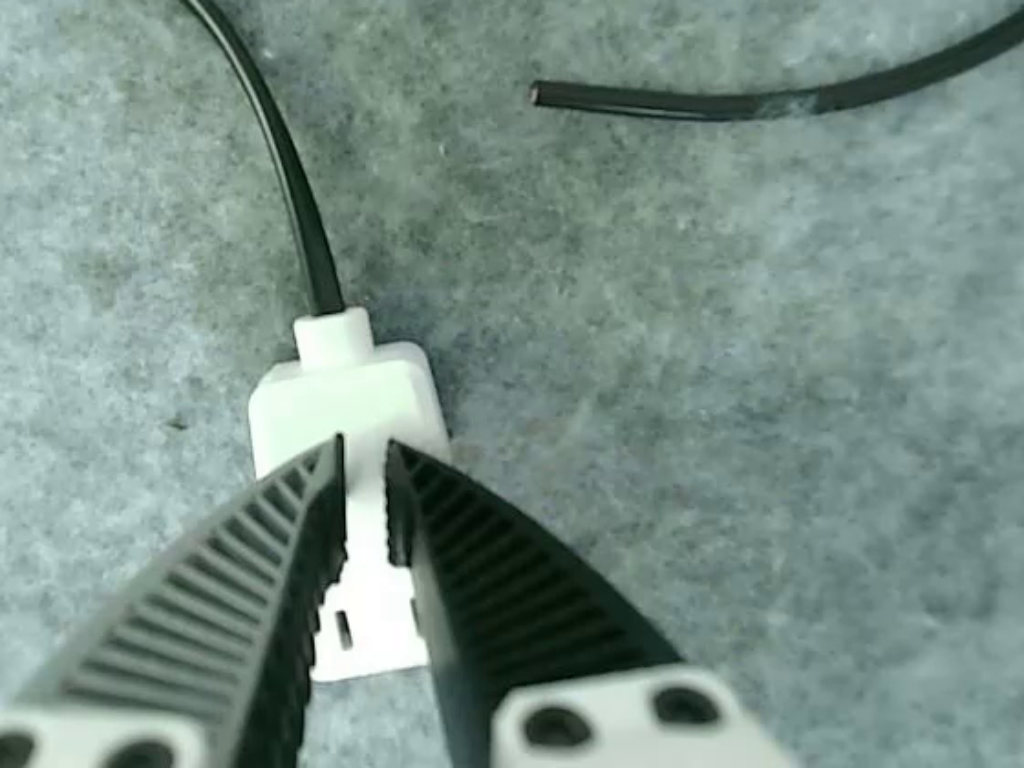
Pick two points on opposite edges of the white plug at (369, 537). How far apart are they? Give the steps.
Actual span ≈ 5.3 cm
Edges: (322, 317), (397, 668)
Span in the image = √((397 − 322)² + (668 − 317)²) = 359 px
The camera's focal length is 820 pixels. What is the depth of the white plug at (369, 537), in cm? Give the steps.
Distance = focal length × actual span / span in the image = 820 × 5.3 / 359 = 12.1 cm
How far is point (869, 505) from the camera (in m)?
0.129
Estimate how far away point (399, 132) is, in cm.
11.8
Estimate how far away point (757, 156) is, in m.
0.118
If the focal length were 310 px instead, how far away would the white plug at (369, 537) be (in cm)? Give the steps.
Distance = focal length × actual span / span in the image = 310 × 5.3 / 359 = 4.6 cm
